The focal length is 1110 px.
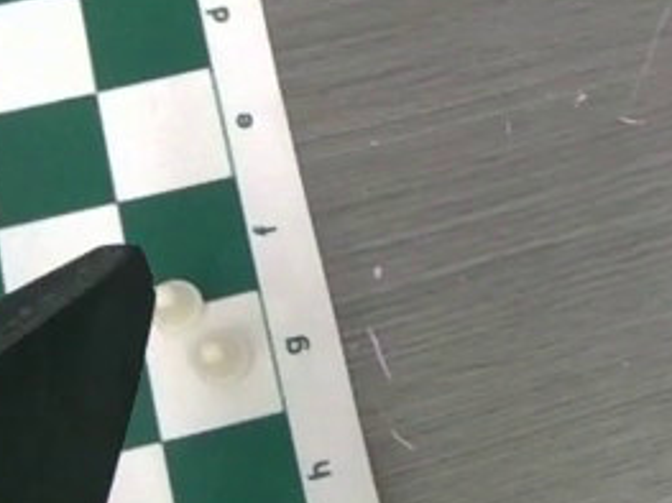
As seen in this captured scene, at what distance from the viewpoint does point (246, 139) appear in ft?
1.167

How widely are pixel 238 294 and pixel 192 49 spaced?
0.082 meters

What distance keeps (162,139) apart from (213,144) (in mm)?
16

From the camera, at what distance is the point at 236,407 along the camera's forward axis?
1.115ft

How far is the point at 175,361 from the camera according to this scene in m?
0.344

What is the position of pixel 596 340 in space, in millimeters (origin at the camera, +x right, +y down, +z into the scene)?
(81, 27, 339)

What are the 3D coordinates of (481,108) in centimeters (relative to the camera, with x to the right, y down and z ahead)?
(4.8, -4.7, 35.5)

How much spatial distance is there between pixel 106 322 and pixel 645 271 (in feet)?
0.777

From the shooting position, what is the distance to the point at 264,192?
13.85 inches

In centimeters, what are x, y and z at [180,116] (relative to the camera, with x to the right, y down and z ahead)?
(-4.8, -4.4, 35.8)

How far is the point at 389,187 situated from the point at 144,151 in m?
0.078

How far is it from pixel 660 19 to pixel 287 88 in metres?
0.127

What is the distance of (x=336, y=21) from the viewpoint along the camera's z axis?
1.191ft

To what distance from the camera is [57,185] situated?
356 mm

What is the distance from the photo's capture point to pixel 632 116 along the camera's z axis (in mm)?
352

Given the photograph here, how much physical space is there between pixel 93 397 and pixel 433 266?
8.59 inches

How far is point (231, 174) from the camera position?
35.4 centimetres

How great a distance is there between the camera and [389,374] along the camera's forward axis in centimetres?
34.1
